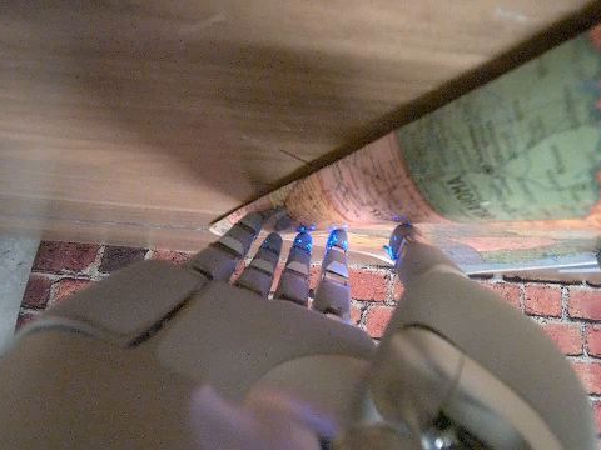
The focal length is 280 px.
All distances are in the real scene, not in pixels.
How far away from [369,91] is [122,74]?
0.243 feet

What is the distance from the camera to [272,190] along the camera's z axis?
168mm

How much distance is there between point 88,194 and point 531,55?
0.865ft

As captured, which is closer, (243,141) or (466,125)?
(466,125)

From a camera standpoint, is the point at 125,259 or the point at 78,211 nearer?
the point at 78,211

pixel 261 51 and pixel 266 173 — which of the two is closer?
pixel 261 51

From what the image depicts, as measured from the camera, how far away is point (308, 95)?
3.45 inches

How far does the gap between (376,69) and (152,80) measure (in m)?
0.067

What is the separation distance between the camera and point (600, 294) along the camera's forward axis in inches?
22.32

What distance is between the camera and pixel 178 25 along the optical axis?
6.9cm

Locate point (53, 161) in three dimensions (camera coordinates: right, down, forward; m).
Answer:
(-0.133, -0.031, 0.160)

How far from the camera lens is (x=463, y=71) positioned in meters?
0.072

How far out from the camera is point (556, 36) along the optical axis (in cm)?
6.0

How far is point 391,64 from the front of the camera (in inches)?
2.85

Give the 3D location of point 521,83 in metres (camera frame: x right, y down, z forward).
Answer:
(0.054, -0.032, 0.065)

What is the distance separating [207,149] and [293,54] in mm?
70

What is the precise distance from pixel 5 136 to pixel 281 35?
146mm

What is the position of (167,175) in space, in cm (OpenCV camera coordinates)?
(-7.6, -2.6, 16.5)

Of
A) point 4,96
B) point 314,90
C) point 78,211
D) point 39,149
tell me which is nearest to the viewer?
point 314,90

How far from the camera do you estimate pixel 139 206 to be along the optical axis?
24.4 cm

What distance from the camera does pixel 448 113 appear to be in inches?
3.13

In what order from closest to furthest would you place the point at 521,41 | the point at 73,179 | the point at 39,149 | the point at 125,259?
the point at 521,41 → the point at 39,149 → the point at 73,179 → the point at 125,259

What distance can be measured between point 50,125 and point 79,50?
6.0cm
